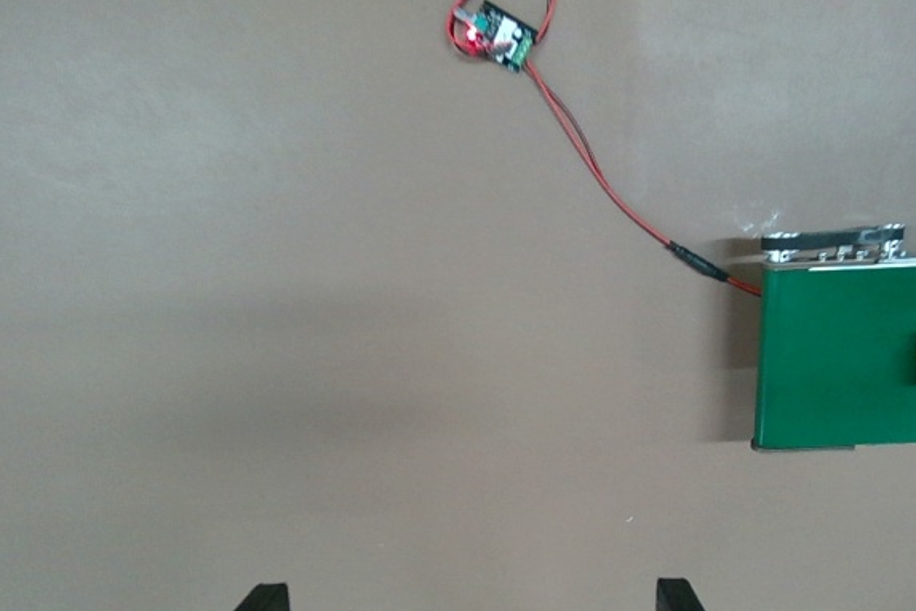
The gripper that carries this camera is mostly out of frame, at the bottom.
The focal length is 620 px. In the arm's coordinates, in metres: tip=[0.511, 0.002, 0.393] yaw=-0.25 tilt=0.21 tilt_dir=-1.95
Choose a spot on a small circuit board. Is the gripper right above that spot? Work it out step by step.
Small circuit board: pixel (502, 37)
Spot straight below the gripper: (517, 296)
Offset right in the image ≈ -0.007 m
Offset up in the image ≈ 0.208 m
Image right, in the arm's axes = (cos(yaw), sin(yaw)) = (cos(-0.25), sin(-0.25)) = (0.969, -0.247)
Image up, in the arm's axes = (-sin(yaw), cos(yaw)) = (0.247, 0.969)
Move = offset right * image right + offset up * image up = -0.007 * (0.969, -0.247) + 0.208 * (0.247, 0.969) = (0.045, 0.203) m
Target = tip + move = (0.511, 0.002) + (0.045, 0.203) = (0.556, 0.205) m
Length of the move = sqrt(0.045^2 + 0.203^2) = 0.208 m
Lined up (within 0.02 m)? 0.208 >= 0.02, so no
